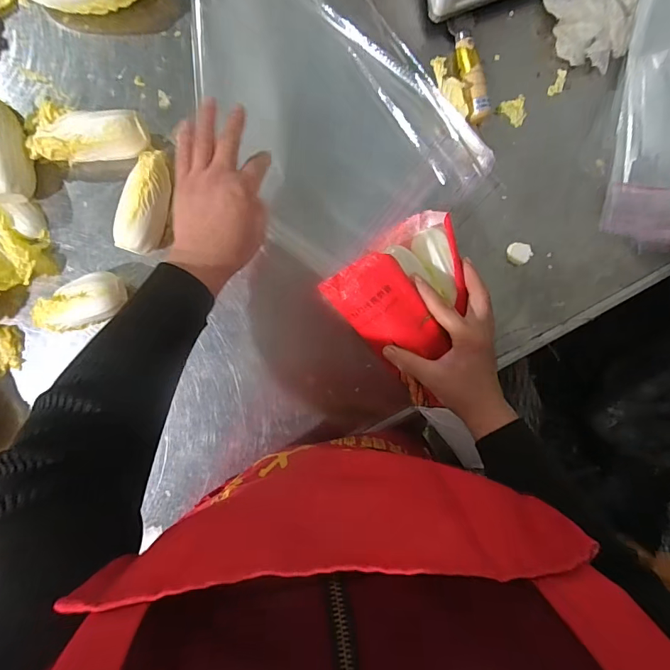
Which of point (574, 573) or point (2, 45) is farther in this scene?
point (2, 45)

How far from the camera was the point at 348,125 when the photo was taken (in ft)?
1.576

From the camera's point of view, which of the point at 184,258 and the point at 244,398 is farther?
the point at 244,398

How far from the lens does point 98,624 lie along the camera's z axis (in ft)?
0.564

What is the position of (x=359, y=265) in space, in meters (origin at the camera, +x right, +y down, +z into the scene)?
(0.023, -0.065, 0.398)

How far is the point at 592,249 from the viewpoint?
504 mm

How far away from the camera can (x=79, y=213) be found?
1.542 ft

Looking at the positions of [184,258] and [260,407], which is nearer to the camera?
[184,258]

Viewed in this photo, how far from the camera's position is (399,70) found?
0.465 m

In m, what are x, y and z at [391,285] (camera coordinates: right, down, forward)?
(0.054, -0.047, 0.401)

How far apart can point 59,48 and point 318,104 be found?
283 millimetres

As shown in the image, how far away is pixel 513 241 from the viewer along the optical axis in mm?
498

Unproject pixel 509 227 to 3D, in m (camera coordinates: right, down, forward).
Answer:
(0.204, -0.126, 0.494)

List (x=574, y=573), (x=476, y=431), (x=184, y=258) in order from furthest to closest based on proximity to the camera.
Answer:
1. (x=476, y=431)
2. (x=184, y=258)
3. (x=574, y=573)

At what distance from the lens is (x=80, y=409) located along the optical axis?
28.4 cm

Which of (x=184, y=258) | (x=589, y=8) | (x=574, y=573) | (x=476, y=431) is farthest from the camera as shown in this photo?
(x=589, y=8)

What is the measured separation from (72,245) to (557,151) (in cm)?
56.2

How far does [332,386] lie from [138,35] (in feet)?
1.444

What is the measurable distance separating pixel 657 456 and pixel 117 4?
1.026m

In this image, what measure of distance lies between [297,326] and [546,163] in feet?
1.125

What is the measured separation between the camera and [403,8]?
1.559 feet

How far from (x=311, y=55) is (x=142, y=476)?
1.503 ft

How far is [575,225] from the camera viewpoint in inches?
19.70
